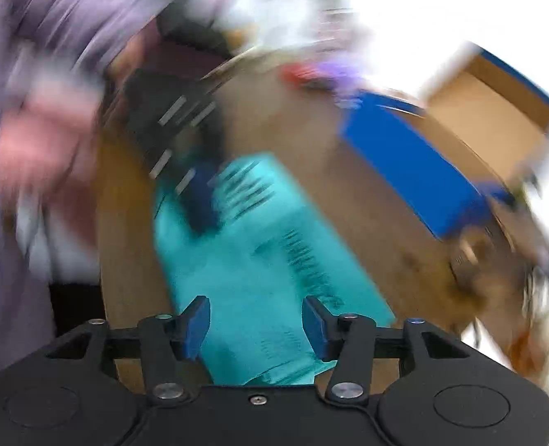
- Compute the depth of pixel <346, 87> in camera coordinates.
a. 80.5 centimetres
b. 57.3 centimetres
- a
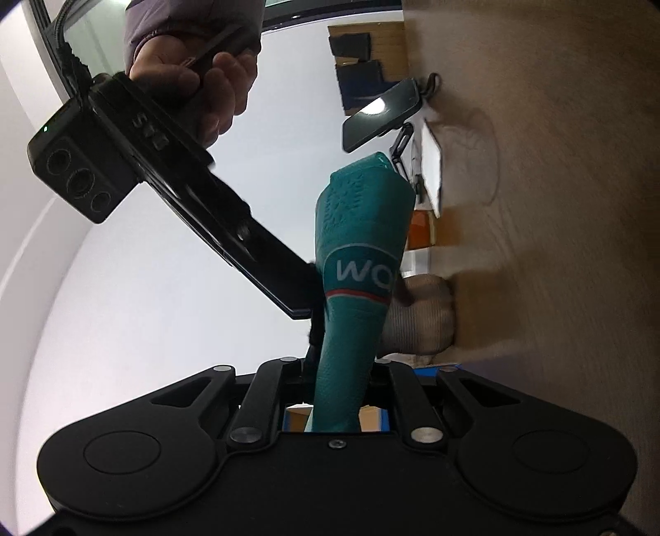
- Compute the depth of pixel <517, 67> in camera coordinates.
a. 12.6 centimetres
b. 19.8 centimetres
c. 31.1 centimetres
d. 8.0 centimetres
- a
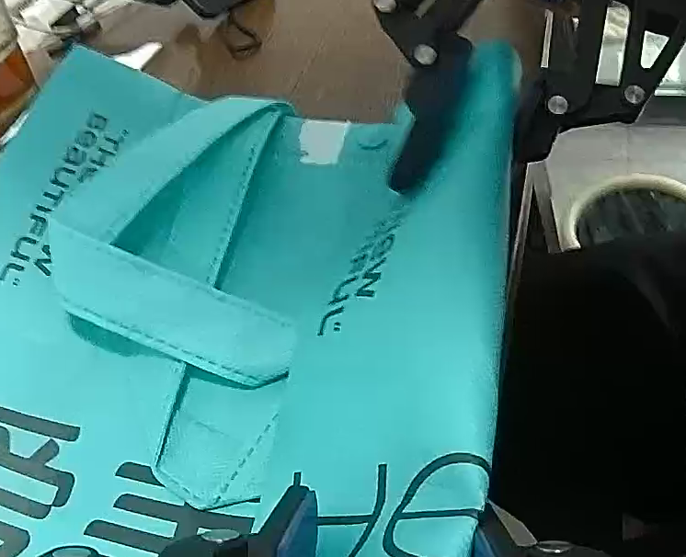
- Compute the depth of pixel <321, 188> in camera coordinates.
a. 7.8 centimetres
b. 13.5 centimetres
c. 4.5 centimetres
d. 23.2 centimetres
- d
